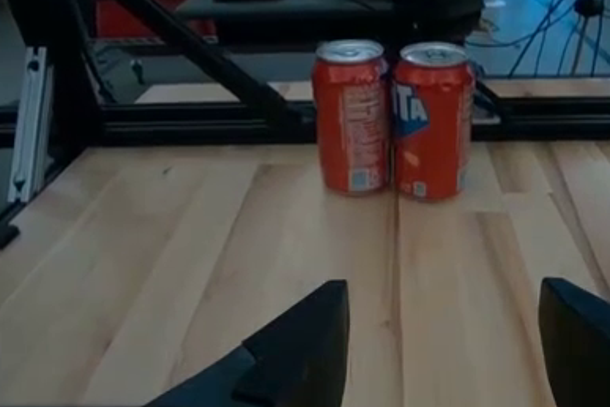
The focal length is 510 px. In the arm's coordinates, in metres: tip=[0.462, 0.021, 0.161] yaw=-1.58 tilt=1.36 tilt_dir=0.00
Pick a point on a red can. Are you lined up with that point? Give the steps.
Red can: at (434, 78)
Spot straight below the gripper: below the image
Error right in the image ≈ 0.023 m
Error up in the image ≈ 0.297 m
Image right, in the arm's axes = (cos(yaw), sin(yaw)) = (cos(-1.58), sin(-1.58)) = (-0.009, -1.000)
Image up, in the arm's axes = (-sin(yaw), cos(yaw)) = (1.000, -0.009)
Move = error right · image right + error up · image up = 0.023 · (-0.009, -1.000) + 0.297 · (1.000, -0.009) = (0.297, -0.026) m
Goal = tip + move = (0.462, 0.021) + (0.297, -0.026) = (0.759, -0.005) m
Length of the move = √(0.297² + (-0.026)²) = 0.298 m
Lined up (within 0.02 m)? 0.298 ≥ 0.02, so no
